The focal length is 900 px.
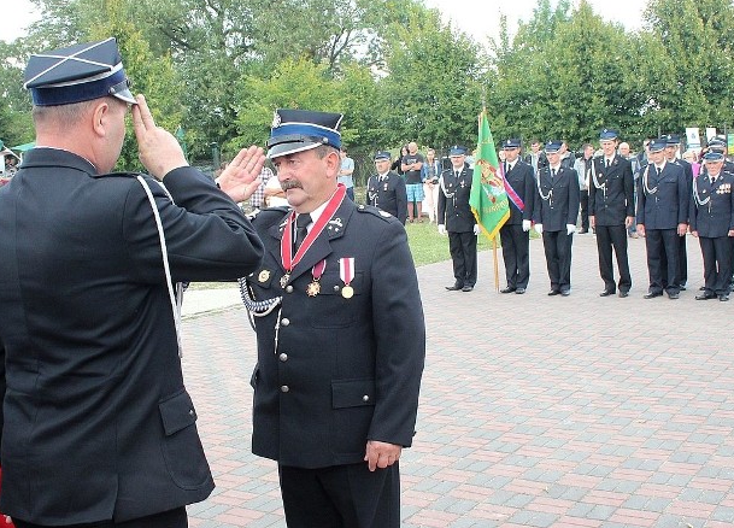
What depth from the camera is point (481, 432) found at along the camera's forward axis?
20.4 ft

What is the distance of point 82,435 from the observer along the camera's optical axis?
2236 mm

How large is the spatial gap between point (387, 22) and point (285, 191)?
49.7m

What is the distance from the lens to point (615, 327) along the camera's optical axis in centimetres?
976

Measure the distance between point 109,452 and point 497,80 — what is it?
97.2ft

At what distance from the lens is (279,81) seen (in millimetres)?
32277

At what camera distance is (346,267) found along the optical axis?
10.5 feet

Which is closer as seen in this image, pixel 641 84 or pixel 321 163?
pixel 321 163

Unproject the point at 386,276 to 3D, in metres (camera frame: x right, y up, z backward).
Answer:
(0.07, -0.04, -3.18)

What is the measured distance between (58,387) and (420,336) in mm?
1340

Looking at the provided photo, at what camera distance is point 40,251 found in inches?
86.1

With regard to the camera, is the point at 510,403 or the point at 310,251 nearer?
the point at 310,251

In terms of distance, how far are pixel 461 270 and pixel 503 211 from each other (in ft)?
3.49

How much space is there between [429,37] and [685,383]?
80.3ft

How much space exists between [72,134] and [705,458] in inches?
177

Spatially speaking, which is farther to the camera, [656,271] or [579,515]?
[656,271]

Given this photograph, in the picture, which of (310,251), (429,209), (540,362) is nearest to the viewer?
(310,251)

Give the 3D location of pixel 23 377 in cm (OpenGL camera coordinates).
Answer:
(-87, -29, -228)

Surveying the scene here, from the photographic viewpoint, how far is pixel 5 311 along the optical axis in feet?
7.38

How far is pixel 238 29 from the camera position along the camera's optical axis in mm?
43330

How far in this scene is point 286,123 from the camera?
11.1ft

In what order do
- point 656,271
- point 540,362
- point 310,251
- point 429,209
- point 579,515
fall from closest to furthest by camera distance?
point 310,251 → point 579,515 → point 540,362 → point 656,271 → point 429,209

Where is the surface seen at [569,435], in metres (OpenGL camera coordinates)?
(1.36, -1.16, -6.05)
